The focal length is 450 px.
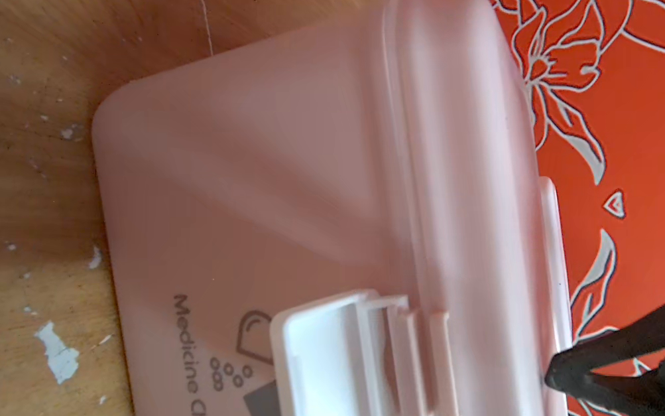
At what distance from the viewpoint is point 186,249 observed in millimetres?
172

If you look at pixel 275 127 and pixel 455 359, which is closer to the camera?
pixel 455 359

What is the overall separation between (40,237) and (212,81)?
76mm

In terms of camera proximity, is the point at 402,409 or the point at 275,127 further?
the point at 275,127

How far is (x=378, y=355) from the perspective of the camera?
0.127m

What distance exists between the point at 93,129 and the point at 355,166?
111mm

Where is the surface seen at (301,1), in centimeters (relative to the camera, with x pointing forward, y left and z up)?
(34.6, 1.8, 14.2)

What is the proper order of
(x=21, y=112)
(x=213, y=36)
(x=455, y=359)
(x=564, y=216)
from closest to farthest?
(x=455, y=359)
(x=21, y=112)
(x=213, y=36)
(x=564, y=216)

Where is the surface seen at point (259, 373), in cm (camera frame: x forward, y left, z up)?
(16.1, 2.3, -5.3)

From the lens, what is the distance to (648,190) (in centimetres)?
63.0

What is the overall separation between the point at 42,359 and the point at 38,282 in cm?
2.4

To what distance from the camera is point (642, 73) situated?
25.32 inches

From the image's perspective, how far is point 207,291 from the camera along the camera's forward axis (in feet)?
0.554

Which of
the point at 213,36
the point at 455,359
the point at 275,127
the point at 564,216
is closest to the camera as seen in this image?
the point at 455,359

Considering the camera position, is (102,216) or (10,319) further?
(102,216)

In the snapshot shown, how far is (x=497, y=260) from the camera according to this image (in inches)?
4.73

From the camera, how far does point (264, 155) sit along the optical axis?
153 mm

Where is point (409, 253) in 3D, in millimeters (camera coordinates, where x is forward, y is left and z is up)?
(130, -24, -12)

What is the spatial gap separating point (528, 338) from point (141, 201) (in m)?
0.142

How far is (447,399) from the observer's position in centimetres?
12.3

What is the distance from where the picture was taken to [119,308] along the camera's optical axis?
0.628ft

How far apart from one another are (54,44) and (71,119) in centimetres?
2.5

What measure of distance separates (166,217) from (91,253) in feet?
0.114
